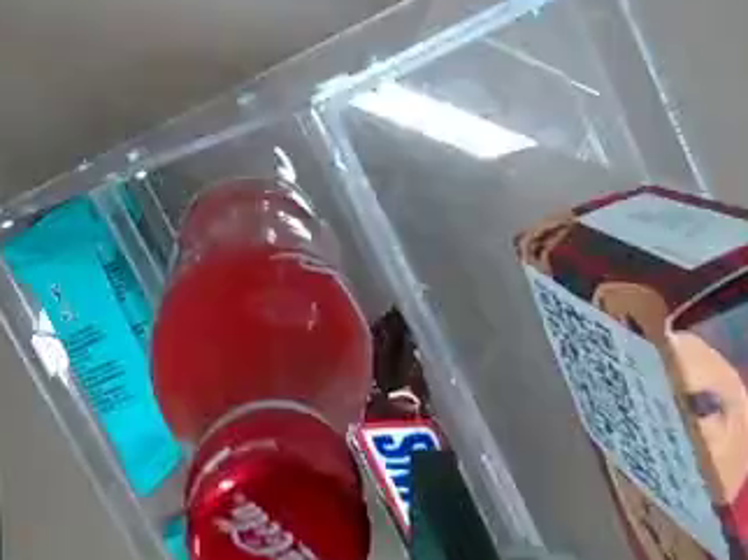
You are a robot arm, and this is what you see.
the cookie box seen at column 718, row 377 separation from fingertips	9.2 centimeters
